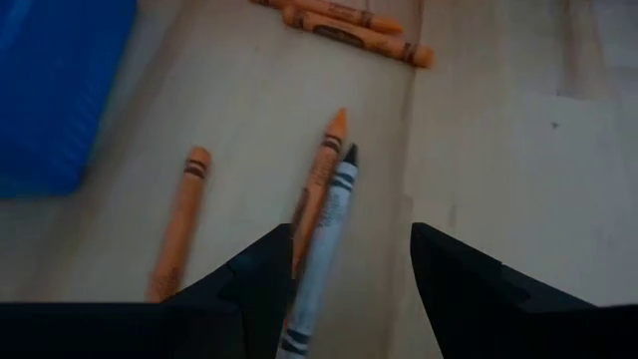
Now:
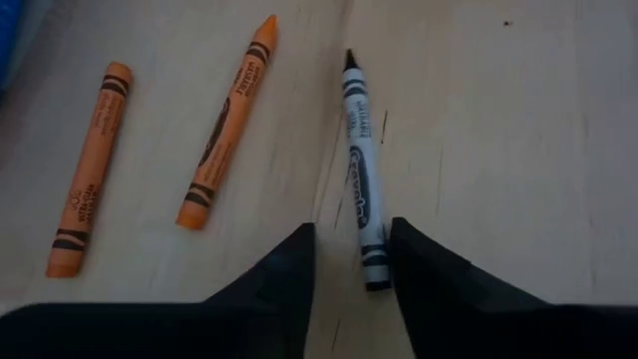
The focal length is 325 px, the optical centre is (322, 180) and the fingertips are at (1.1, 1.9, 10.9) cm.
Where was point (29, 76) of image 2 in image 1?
[113, 155]
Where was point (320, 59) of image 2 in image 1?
[387, 154]
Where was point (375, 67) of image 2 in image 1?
[438, 164]
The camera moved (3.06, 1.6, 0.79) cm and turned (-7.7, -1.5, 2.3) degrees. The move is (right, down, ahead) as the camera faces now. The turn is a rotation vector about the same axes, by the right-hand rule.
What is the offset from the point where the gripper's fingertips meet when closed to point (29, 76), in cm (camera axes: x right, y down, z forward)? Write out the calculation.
Same point in image 1: (113, 155)
Lens distortion: small
Without the rotation = (113, 155) rotated by (7.7, 1.5, -2.3) degrees = (120, 119)
Shift in x = 120 - 29 = 91 px
Pixels from centre = 120 - 322 = -202 px
Depth = (focal length × move right - pixels from centre × move ahead) / shift = (325 × 3.06 - (-202) × 0.79) / 91 = (994.5 - (-159.58)) / 91 = 1154.08 / 91 = 12.7 cm
Right of the camera ≈ -11.6 cm
Down from the camera ≈ -4.1 cm
Offset = (right, down, depth) - fingertips = (-11.6, -4.1, 12.7) - (1.1, 1.9, 10.9) = (-12.7, -6.0, 1.8) cm
If I closed now, would that point be between the fingertips? no
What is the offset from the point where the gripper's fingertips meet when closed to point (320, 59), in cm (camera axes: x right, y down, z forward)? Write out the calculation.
Same point in image 1: (387, 154)
Lens distortion: small
Without the rotation = (387, 154) rotated by (7.7, 1.5, -2.3) degrees = (395, 106)
Shift in x = 395 - 320 = 75 px
Pixels from centre = 395 - 322 = 73 px
Depth = (focal length × move right - pixels from centre × move ahead) / shift = (325 × 3.06 - 73 × 0.79) / 75 = (994.5 - 57.67) / 75 = 936.83 / 75 = 12.5 cm
Right of the camera = (x - centre x) × depth / focal length = (320 - 322) × 12.5 / 325 = -0.1 cm
Down from the camera = (y - centre y) × depth / focal length = (59 - 180) × 12.5 / 325 = -4.7 cm
Offset = (right, down, depth) - fingertips = (-0.1, -4.7, 12.5) - (1.1, 1.9, 10.9) = (-1.2, -6.6, 1.6) cm
If I closed now, would that point be between the fingertips? no
